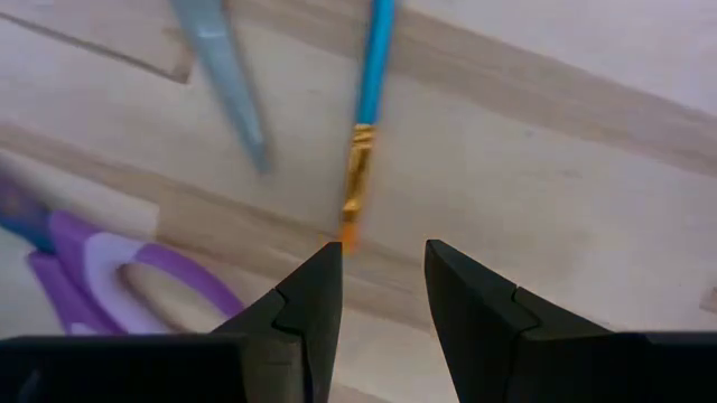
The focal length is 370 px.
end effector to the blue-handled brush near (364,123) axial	2.0 cm
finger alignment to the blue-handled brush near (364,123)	Left 0.8 cm, up 3.7 cm
